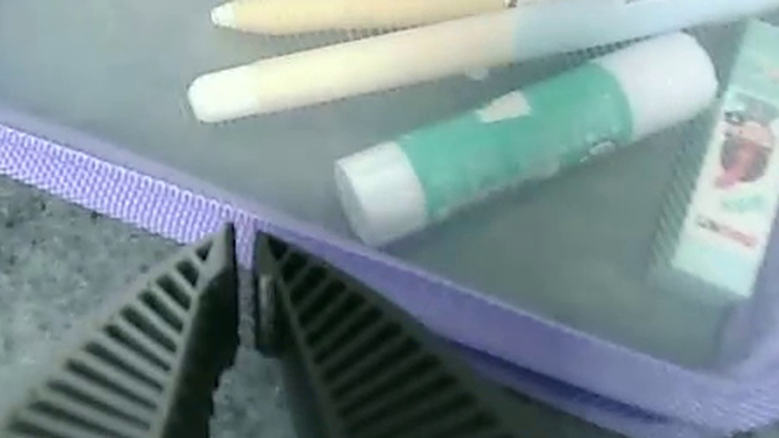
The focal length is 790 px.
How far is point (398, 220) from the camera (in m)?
0.16
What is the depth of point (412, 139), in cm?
16.5
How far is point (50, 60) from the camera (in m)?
0.20
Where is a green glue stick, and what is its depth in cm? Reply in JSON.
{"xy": [400, 185], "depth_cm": 16.0}
